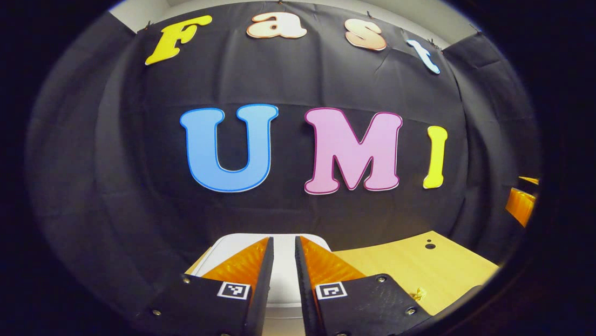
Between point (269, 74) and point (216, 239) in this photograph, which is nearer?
point (269, 74)

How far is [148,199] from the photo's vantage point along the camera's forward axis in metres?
0.510

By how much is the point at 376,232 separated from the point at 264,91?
0.750 metres

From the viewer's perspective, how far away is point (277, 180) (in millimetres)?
559

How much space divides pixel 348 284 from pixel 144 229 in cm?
85.0

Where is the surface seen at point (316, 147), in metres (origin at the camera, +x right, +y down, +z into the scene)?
(0.060, -0.074, 0.545)

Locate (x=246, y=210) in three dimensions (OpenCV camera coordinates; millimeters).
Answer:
(-180, 170, 574)

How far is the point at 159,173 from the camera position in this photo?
509 mm

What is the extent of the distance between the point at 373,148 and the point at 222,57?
0.648 metres

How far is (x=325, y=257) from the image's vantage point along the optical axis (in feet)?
0.361

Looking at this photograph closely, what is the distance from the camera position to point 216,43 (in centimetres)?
43.5

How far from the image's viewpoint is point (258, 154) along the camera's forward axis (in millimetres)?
526

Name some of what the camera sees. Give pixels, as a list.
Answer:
- still-closed bin (283,284)

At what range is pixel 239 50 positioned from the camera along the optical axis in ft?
1.498

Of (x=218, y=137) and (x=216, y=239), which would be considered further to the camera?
(x=216, y=239)

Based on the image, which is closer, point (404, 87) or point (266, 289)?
point (266, 289)

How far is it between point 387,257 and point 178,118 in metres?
1.002

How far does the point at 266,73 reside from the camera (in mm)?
486
